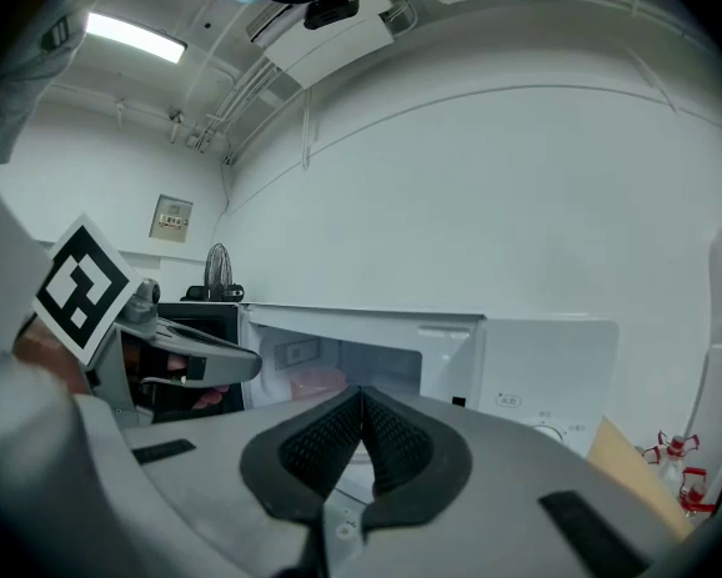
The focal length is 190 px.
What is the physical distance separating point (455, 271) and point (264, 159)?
7.104 feet

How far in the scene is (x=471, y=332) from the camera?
0.382ft

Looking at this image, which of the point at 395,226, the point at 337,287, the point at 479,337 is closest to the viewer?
the point at 479,337

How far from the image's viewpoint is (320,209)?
113.1 centimetres

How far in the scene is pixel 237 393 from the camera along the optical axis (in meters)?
0.27

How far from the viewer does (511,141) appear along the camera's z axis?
0.57 metres

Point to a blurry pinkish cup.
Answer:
(320, 383)

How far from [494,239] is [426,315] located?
0.70m

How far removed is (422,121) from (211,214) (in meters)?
2.59

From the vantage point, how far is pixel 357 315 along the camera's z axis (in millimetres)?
165

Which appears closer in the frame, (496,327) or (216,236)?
(496,327)

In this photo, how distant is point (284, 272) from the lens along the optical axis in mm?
1280

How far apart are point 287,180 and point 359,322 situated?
163.0cm

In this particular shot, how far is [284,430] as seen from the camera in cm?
6.2

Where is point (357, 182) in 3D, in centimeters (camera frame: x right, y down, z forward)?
(-2.0, -60.4, 99.2)

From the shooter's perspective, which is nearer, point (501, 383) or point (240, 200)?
point (501, 383)

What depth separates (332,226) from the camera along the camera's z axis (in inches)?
41.90

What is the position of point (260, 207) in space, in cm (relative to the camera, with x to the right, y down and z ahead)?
(-93.7, -75.5, 157.1)
